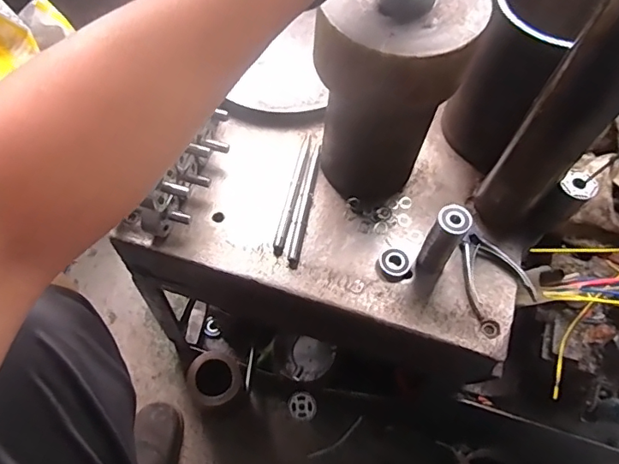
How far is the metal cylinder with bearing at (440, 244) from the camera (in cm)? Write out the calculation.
Endpoints: (461, 205), (426, 275)
Real span ≈ 8.2 cm
Span in the image = √((461 − 426)² + (275 − 205)²) = 78 px
Focal length ≈ 490 px
Distance from the camera = focal length × real span / span in the image = 490 × 8.2 / 78 = 51.5 cm
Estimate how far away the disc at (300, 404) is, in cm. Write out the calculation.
Endpoints: (302, 391), (302, 421)
Real span ≈ 5.6 cm
Span in the image = 421 − 391 = 30 px
Distance from the camera = focal length × real span / span in the image = 490 × 5.6 / 30 = 91.5 cm
